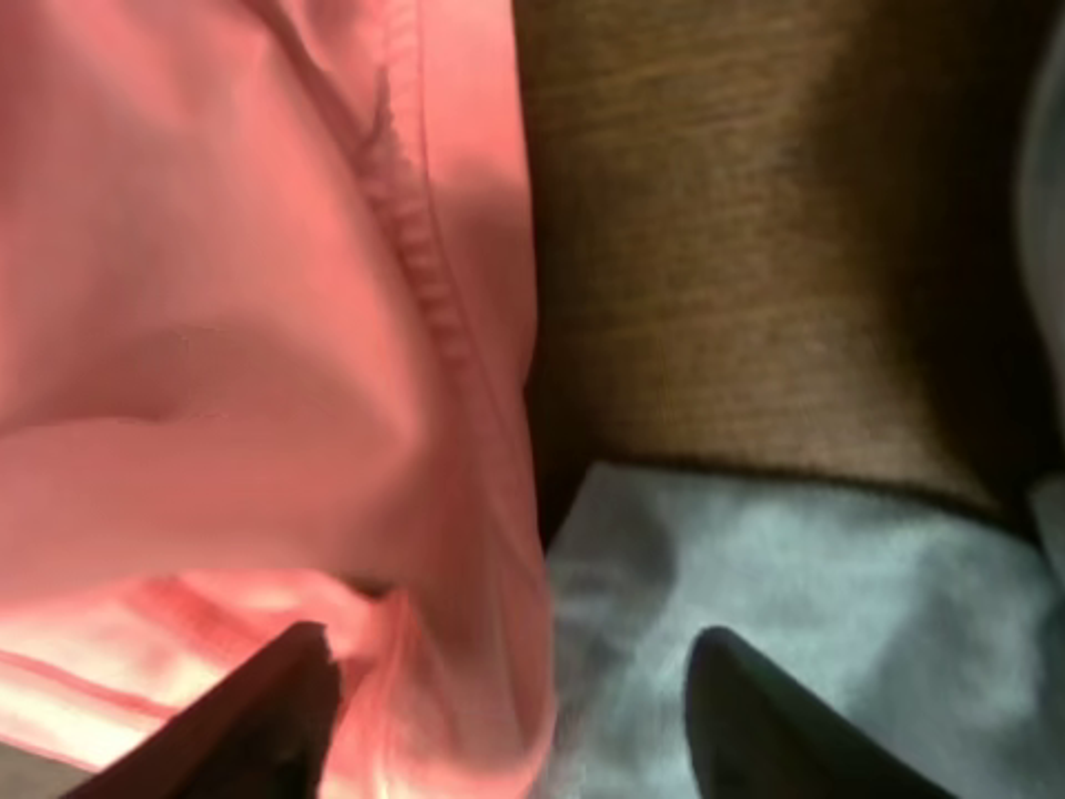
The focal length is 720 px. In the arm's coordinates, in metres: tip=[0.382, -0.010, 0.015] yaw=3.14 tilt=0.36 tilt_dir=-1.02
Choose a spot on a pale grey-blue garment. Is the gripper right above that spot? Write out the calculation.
Pale grey-blue garment: pixel (782, 620)
Where the gripper would land: (522, 625)
Offset right in the picture ≈ 0.038 m
Offset up in the picture ≈ 0.001 m
Picture right, in the arm's axes = (cos(yaw), sin(yaw)) = (cos(3.14), sin(3.14)) = (-1.000, 0.002)
Picture up, in the arm's axes = (-sin(yaw), cos(yaw)) = (-0.002, -1.000)
Move = offset right * picture right + offset up * picture up = 0.038 * (-1.000, 0.002) + 0.001 * (-0.002, -1.000) = (-0.038, -0.001) m
New position = tip + move = (0.382, -0.010) + (-0.038, -0.001) = (0.344, -0.011) m
Length of the move = sqrt((-0.038)^2 + (-0.001)^2) = 0.038 m
Lined up (within 0.02 m)? 0.038 >= 0.02, so no
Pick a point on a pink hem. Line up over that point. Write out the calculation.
Pink hem: pixel (451, 444)
Where the gripper would land: (522, 625)
Offset right in the picture ≈ -0.011 m
Offset up in the picture ≈ 0.026 m
Picture right, in the arm's axes = (cos(yaw), sin(yaw)) = (cos(3.14), sin(3.14)) = (-1.000, 0.002)
Picture up, in the arm's axes = (-sin(yaw), cos(yaw)) = (-0.002, -1.000)
Move = offset right * picture right + offset up * picture up = -0.011 * (-1.000, 0.002) + 0.026 * (-0.002, -1.000) = (0.011, -0.026) m
New position = tip + move = (0.382, -0.010) + (0.011, -0.026) = (0.393, -0.036) m
Length of the move = sqrt(0.011^2 + (-0.026)^2) = 0.028 m
Lined up already (within 0.02 m)? 0.028 >= 0.02, so no
